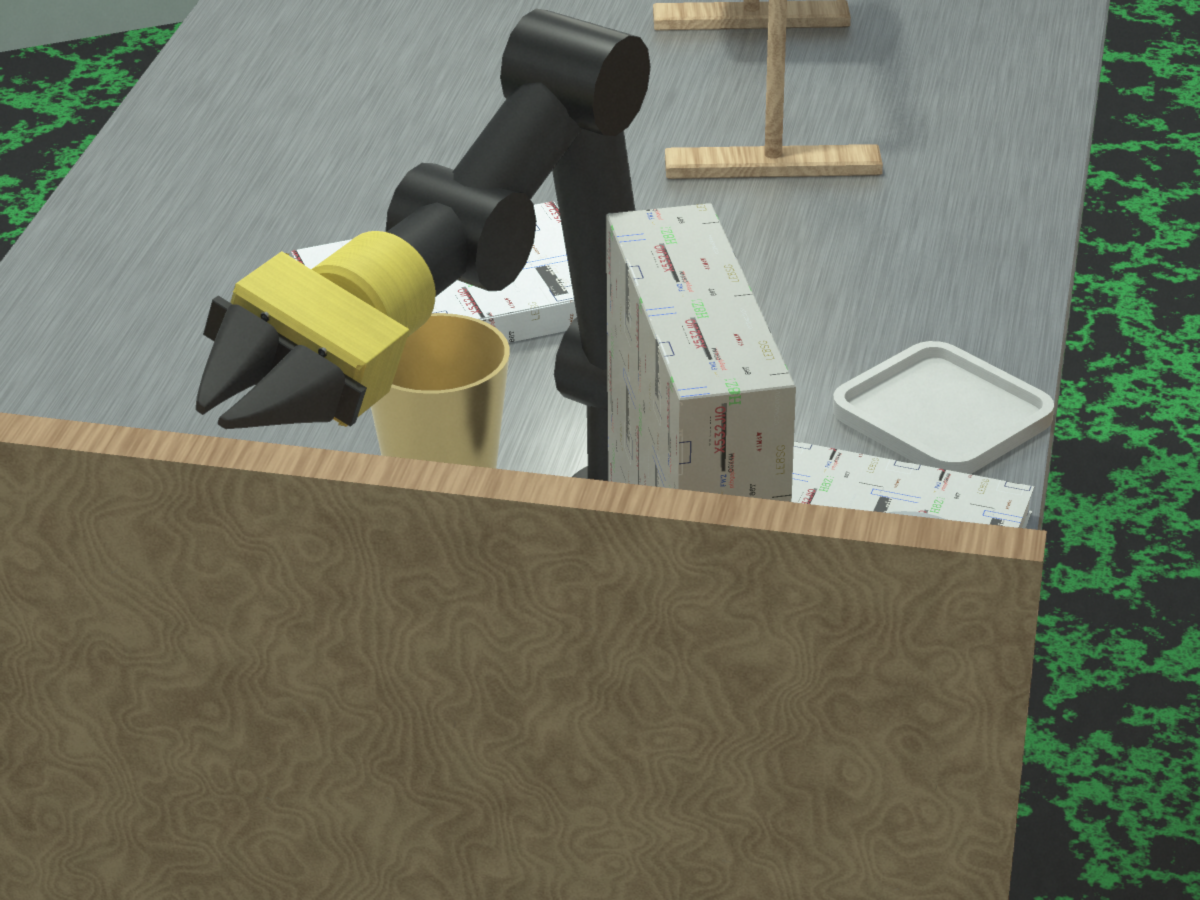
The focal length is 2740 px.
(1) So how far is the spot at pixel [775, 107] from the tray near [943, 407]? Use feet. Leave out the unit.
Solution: 1.1
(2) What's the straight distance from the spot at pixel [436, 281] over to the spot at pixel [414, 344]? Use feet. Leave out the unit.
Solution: 0.9
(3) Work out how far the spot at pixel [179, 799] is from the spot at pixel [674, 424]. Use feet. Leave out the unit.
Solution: 1.0
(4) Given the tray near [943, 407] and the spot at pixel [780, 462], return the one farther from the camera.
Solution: tray near [943, 407]
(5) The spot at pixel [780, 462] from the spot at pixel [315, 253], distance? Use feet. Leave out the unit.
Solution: 2.2
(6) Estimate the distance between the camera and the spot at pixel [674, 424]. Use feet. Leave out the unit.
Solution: 4.3
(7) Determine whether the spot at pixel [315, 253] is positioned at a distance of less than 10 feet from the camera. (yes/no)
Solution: yes
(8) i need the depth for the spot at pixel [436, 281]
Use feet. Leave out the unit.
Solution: 4.6
